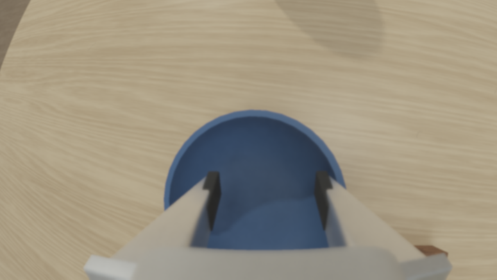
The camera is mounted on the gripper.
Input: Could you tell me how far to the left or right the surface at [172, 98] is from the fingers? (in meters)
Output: 0.057m left
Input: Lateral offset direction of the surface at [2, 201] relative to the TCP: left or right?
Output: Left
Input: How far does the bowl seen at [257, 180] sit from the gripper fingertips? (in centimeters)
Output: 2.3cm
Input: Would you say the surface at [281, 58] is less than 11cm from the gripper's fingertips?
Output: Yes
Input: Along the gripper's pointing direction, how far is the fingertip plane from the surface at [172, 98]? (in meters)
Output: 0.057m
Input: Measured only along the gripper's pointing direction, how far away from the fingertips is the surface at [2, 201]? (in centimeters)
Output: 4.0cm
